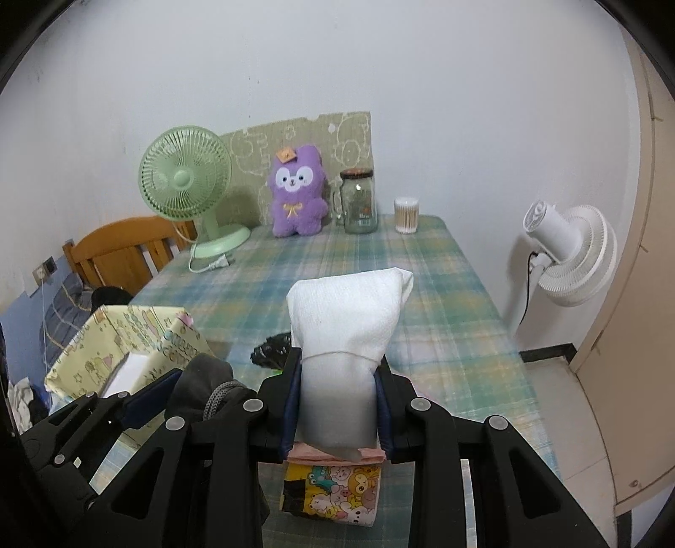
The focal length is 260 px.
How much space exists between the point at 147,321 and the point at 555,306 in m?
1.24

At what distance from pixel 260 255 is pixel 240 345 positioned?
0.26 meters

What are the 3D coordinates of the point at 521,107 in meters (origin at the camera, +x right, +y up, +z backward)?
(0.492, 0.484, -0.423)

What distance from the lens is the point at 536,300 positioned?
76.7 centimetres

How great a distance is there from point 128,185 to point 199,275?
546 millimetres

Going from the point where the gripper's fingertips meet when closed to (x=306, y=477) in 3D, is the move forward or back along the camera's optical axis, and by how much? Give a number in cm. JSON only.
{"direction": "forward", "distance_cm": 3.4}

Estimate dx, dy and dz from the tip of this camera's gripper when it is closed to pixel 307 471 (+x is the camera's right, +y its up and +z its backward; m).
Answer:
(-0.023, -0.105, -0.038)

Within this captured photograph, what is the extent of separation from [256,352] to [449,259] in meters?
0.37

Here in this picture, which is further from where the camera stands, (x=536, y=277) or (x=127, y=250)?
(x=127, y=250)

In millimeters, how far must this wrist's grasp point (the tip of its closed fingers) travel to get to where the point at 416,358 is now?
181

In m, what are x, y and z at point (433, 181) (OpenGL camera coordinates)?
(0.250, 0.278, -0.592)

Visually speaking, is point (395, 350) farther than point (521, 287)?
No

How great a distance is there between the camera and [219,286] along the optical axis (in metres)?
0.46

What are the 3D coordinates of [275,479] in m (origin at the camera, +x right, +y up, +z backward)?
(-0.053, -0.168, -0.181)

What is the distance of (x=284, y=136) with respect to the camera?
1.840ft

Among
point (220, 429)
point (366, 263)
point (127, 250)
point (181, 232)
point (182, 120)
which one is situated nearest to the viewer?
point (220, 429)

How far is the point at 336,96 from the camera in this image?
0.49 metres

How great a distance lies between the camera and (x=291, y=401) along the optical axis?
0.271 feet

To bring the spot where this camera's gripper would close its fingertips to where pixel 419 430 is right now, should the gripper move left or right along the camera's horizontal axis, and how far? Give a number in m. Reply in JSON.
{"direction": "right", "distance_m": 0.025}

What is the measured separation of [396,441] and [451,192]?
0.68 metres

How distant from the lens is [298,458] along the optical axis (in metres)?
0.17

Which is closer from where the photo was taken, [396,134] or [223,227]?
[396,134]

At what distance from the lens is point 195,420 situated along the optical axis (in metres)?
0.12

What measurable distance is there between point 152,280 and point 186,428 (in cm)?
61.1

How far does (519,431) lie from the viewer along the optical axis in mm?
179

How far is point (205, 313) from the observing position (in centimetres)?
39.5

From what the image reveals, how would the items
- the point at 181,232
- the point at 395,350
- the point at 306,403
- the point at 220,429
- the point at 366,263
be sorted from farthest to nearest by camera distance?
1. the point at 181,232
2. the point at 366,263
3. the point at 395,350
4. the point at 306,403
5. the point at 220,429
